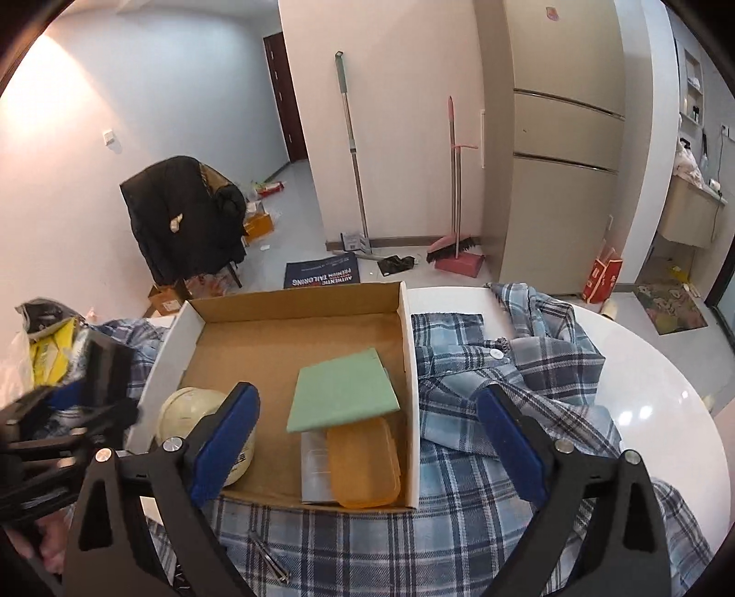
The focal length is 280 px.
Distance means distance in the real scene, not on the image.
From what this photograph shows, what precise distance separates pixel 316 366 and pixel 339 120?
1.388 m

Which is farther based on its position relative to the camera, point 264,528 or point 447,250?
point 447,250

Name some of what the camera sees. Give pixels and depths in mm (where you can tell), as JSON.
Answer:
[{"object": "clear case", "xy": [315, 464]}, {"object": "cardboard box", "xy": [294, 306], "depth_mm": 269}, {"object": "plaid shirt", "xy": [553, 375], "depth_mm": 181}, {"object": "white round table", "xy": [653, 381]}, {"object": "orange lidded container", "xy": [363, 464], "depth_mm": 148}]

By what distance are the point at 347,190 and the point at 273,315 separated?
53.24 inches

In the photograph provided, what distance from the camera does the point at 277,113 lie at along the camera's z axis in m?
3.214

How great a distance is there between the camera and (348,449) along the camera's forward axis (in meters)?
0.155

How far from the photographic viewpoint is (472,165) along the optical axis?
4.119 feet

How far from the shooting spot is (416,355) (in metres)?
0.236

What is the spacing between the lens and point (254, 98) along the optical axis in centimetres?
261.7

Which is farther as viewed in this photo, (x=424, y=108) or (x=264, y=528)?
(x=424, y=108)

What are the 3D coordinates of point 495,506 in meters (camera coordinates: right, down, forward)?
(0.088, 0.136, 0.141)

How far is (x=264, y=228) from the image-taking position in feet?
6.686

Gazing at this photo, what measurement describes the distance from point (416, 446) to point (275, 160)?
13.142 ft

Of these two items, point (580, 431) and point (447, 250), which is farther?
point (447, 250)

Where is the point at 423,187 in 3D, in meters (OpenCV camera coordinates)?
(0.305, -0.636, 1.389)

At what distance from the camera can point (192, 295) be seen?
161.2 cm

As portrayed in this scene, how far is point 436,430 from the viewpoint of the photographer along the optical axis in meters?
0.189

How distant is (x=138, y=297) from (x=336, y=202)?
1480 mm
